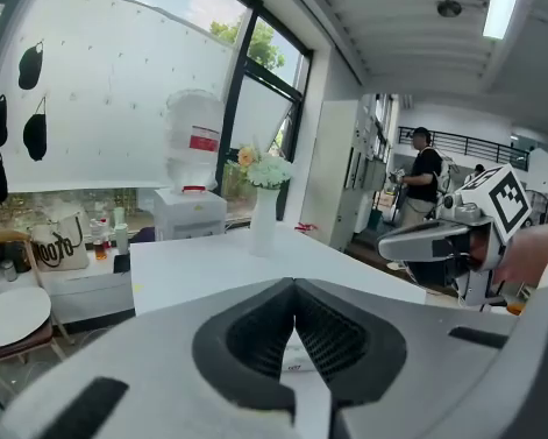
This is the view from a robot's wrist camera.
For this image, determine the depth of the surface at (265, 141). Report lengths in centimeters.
177.4 cm
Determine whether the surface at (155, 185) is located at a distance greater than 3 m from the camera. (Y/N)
N
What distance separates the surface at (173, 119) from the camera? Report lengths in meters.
0.656 m
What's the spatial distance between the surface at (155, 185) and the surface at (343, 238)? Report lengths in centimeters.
205.2 cm
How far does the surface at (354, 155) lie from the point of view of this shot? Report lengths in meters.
1.614 m
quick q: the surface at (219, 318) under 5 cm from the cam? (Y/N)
N
